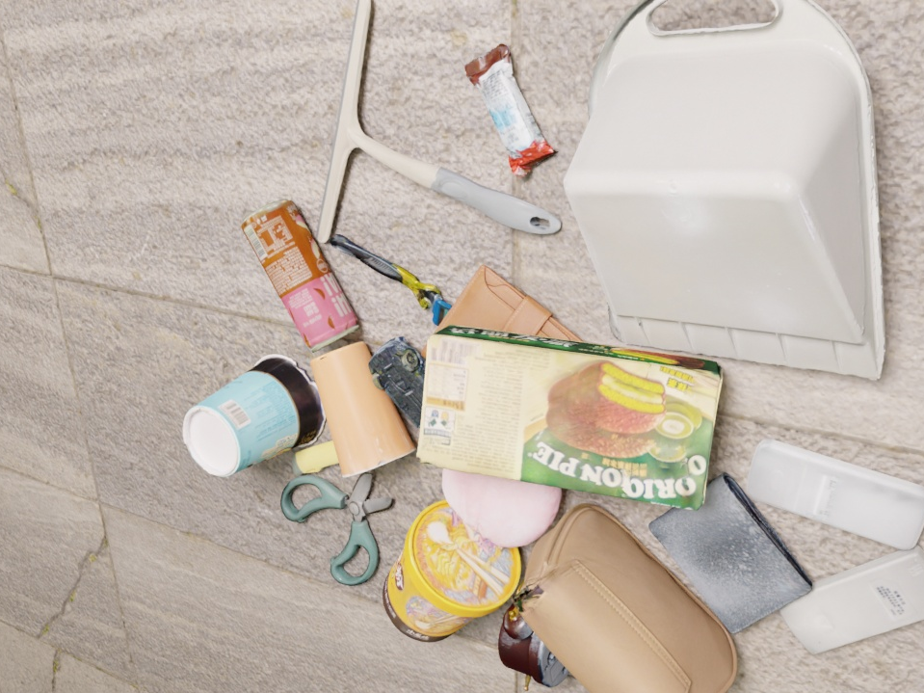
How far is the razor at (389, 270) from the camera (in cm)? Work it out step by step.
Edge pixels: (335, 234), (443, 317)
Actual span across the view ~ 13.1 cm
Span in the image = sqrt((443 - 335)**2 + (317 - 234)**2) = 136 px
Focal length ~ 880 px
Depth = focal length * actual span / span in the image = 880 * 13.1 / 136 = 84.8 cm
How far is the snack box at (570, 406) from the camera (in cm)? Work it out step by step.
Edge pixels: (423, 389), (714, 435)
Actual span across the view ~ 24.4 cm
Span in the image = sqrt((714 - 423)**2 + (435 - 389)**2) = 295 px
Depth = focal length * actual span / span in the image = 880 * 24.4 / 295 = 72.8 cm
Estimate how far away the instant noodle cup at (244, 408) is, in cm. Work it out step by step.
Edge pixels: (196, 463), (313, 381)
Actual span across the view ~ 15.3 cm
Span in the image = sqrt((313 - 196)**2 + (463 - 381)**2) = 143 px
Depth = focal length * actual span / span in the image = 880 * 15.3 / 143 = 94.2 cm
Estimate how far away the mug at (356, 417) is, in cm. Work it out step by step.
Edge pixels: (333, 350), (381, 466)
Actual span across the view ~ 12.7 cm
Span in the image = sqrt((381 - 333)**2 + (466 - 350)**2) = 126 px
Depth = focal length * actual span / span in the image = 880 * 12.7 / 126 = 88.7 cm
